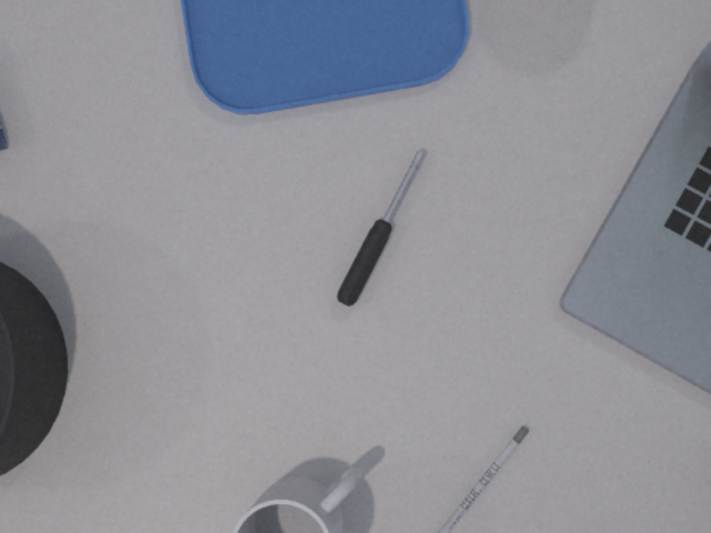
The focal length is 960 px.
Q: distance between the mug @ x=304, y=499 and the screwdriver @ x=374, y=243?
=> 20.7 centimeters
Give the depth of the mug @ x=304, y=499 relative to the camera.
=> 68.9 centimeters
What is the Euclidean distance between point x=637, y=163 and point x=638, y=132?
=> 2.9 centimeters
